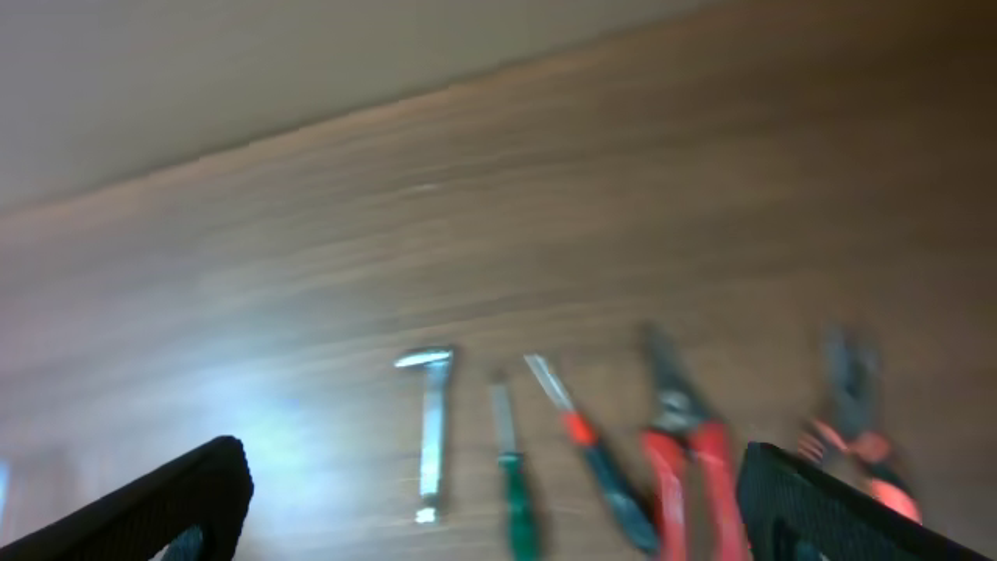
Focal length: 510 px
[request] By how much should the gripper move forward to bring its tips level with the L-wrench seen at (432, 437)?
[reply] 22.5 centimetres
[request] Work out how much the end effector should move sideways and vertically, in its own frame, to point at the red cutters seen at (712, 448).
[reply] 13.9 centimetres to the right / 16.2 centimetres down
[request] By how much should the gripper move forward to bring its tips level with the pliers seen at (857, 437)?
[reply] 17.8 centimetres
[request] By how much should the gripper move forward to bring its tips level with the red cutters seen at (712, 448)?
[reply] 17.8 centimetres
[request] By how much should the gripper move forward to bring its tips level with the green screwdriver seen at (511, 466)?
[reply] 19.5 centimetres
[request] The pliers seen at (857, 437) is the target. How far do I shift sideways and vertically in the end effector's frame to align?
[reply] 23.1 centimetres to the right / 15.3 centimetres down
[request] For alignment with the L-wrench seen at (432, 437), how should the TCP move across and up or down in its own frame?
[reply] 4.8 centimetres to the left / 19.6 centimetres down
